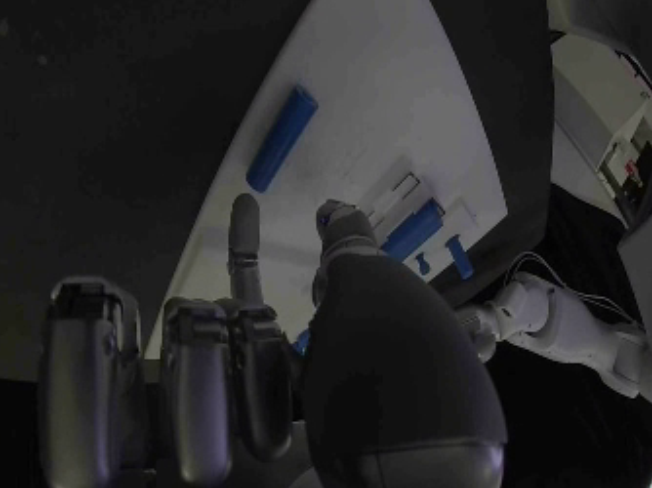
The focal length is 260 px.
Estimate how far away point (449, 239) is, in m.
0.290
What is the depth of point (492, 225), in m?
0.324
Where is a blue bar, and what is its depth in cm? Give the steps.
Pixel: (301, 106)
Edges: (254, 189), (308, 92)
Size in the image = sqrt((308 - 254)^2 + (189 - 92)^2) = 111 px
Real size ≈ 5.0 cm
Depth = focal length * real size / size in the image = 260 * 5.0 / 111 = 11.7 cm
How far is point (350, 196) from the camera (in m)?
0.192
